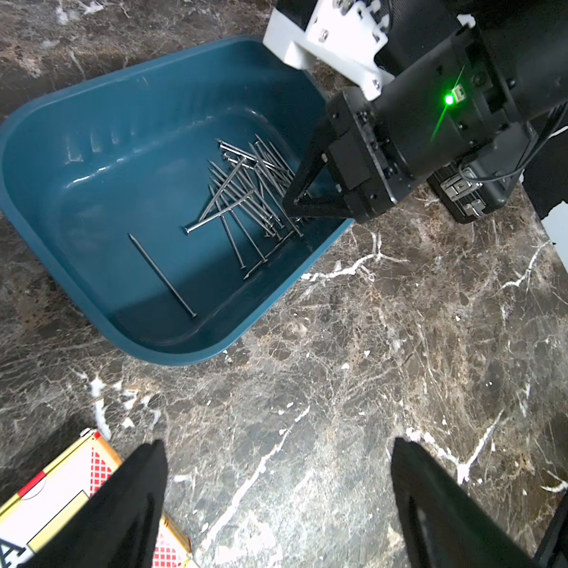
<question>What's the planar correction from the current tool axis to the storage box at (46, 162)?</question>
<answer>Left: 0.144 metres; up: 0.058 metres</answer>
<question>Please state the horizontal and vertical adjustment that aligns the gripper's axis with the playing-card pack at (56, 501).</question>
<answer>Left: 0.117 metres; down: 0.085 metres</answer>
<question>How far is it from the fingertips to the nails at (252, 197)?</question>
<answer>About 0.231 metres</answer>
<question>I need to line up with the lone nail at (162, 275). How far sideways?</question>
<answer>Left: 0.087 metres</answer>
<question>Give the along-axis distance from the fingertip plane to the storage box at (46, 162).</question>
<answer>About 0.143 metres</answer>
